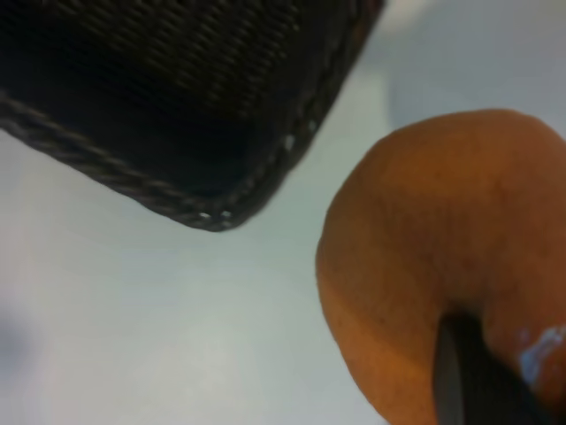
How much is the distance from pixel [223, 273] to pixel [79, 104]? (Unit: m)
0.142 metres
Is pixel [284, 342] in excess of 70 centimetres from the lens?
no
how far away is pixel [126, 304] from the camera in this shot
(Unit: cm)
32.5 centimetres
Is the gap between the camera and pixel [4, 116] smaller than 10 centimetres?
no
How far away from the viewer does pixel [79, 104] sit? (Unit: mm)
269 millimetres
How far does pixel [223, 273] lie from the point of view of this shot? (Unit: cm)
32.1 centimetres
